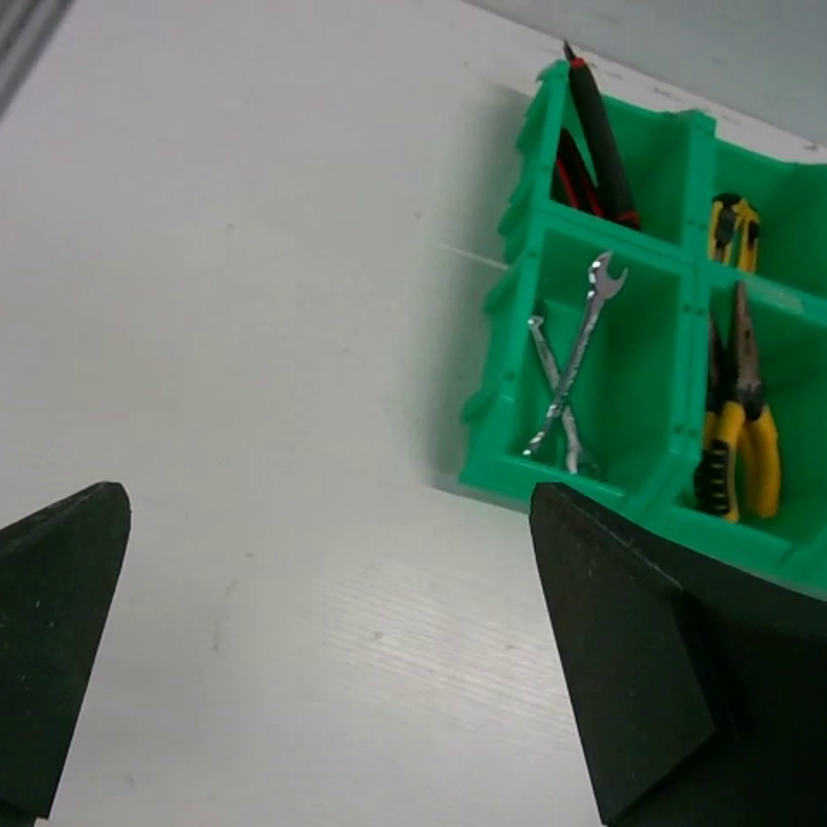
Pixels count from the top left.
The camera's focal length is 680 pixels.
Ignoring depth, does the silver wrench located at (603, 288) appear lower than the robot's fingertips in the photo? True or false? False.
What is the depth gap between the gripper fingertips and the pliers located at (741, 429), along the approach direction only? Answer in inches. The forward offset of the pliers located at (741, 429) from the gripper's fingertips along the approach axis is 8.1in.
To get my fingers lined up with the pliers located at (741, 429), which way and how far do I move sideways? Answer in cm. I need to move sideways to line up with the pliers located at (741, 429), and the move is 27.4cm right.
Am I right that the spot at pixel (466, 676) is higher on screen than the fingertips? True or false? False.
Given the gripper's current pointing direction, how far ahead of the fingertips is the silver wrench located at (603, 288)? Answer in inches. Only counting the approach direction, the silver wrench located at (603, 288) is forward of the fingertip plane by 10.8in.
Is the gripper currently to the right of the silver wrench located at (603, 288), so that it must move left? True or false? False
